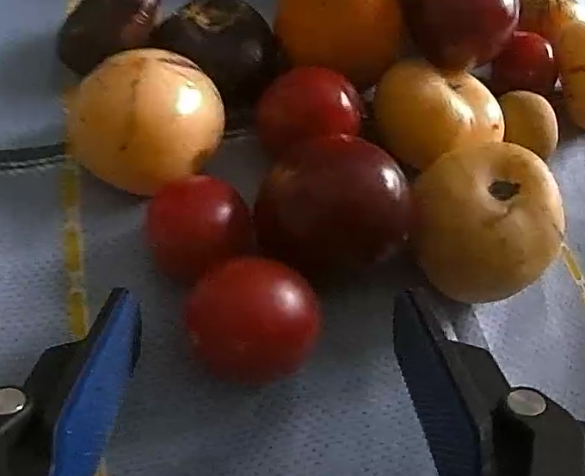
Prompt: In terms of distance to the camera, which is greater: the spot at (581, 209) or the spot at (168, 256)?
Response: the spot at (581, 209)

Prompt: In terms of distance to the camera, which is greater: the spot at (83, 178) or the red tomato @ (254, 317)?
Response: the spot at (83, 178)

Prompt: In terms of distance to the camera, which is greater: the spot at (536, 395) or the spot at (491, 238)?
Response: the spot at (491, 238)

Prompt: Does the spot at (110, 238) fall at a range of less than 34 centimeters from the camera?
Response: yes

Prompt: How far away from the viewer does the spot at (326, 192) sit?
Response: 12.6 centimeters

